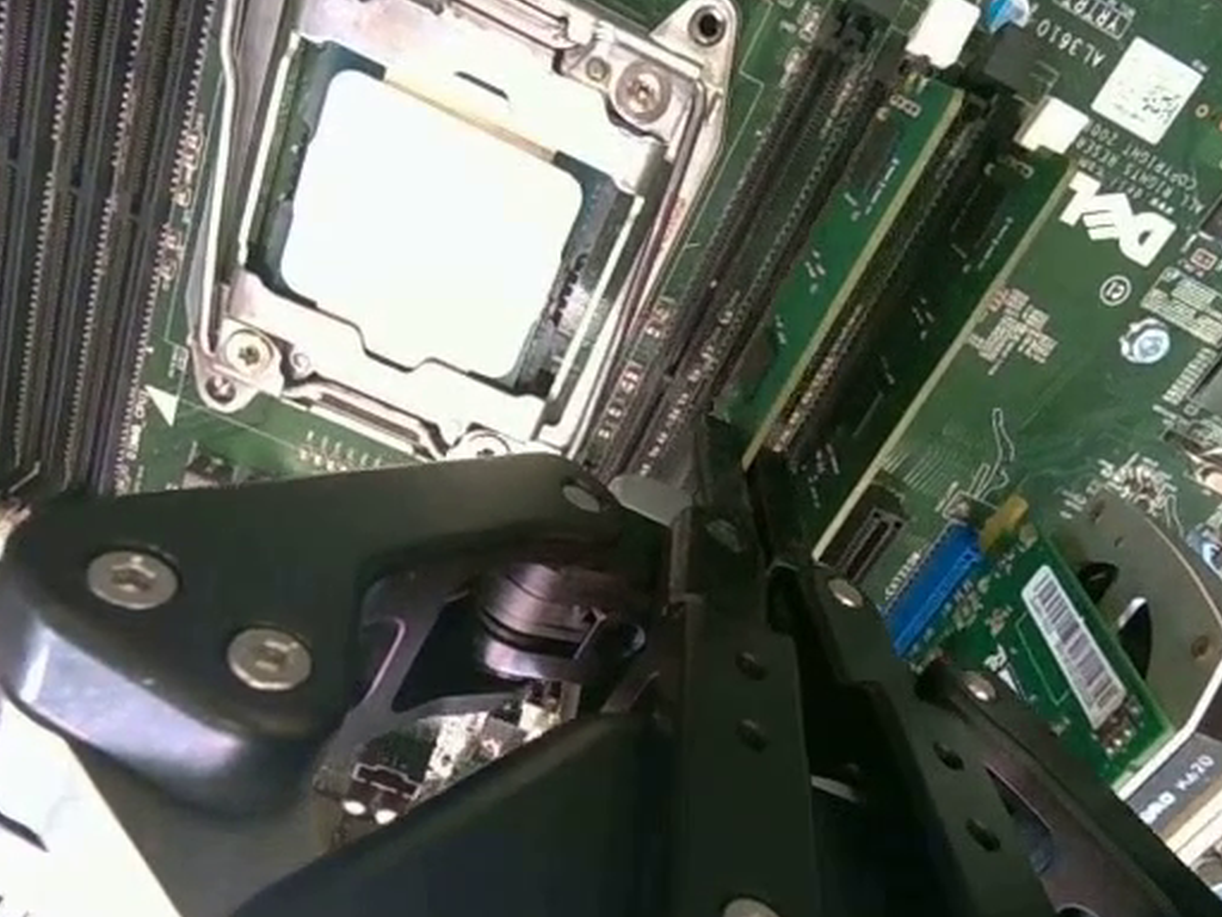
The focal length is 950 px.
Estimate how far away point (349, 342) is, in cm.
16.7
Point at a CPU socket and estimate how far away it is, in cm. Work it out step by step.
Pixel: (461, 192)
Endpoints: (214, 172), (674, 239)
Span in the image = √((674 - 214)² + (239 - 172)²) = 465 px
True span ≈ 7.7 cm
Distance = focal length · true span / span in the image = 950 · 7.7 / 465 = 15.7 cm
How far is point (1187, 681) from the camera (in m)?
0.125
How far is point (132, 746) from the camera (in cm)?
6.9
